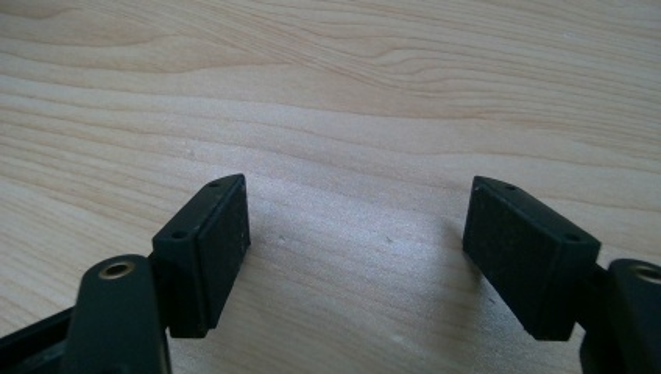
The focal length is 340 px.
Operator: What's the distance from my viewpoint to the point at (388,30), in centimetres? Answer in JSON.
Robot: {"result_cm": 15.0}
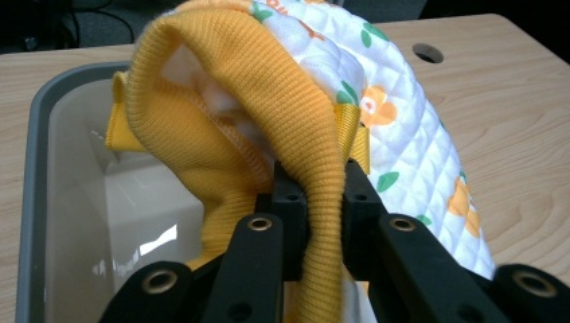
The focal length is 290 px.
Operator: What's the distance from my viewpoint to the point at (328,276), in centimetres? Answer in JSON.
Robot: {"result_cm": 7.9}
